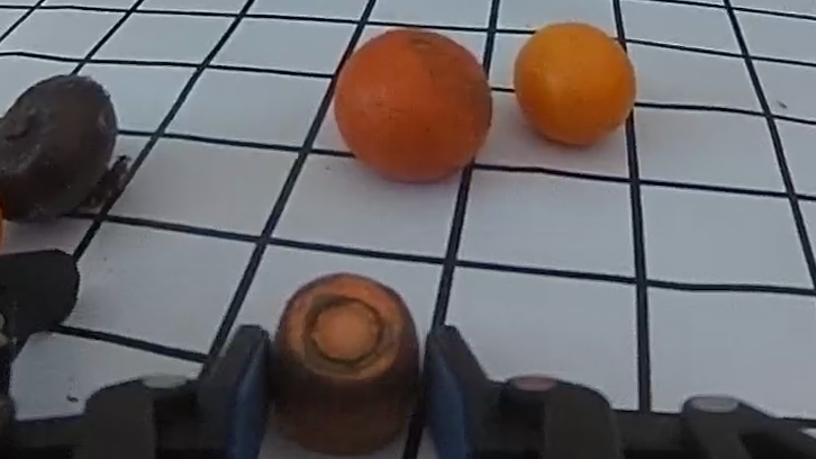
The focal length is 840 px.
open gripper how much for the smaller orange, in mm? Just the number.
35
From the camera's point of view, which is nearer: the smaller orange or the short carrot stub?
short carrot stub
